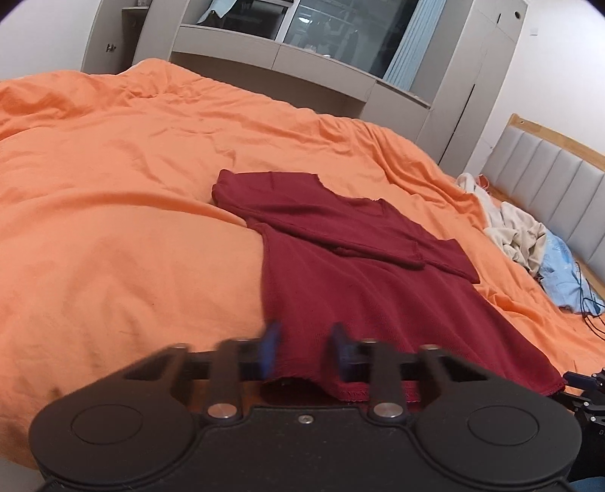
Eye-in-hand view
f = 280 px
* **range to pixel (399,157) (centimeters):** 96
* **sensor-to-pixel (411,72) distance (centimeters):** 190
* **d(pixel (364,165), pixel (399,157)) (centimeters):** 16
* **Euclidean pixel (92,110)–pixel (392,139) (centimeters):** 102
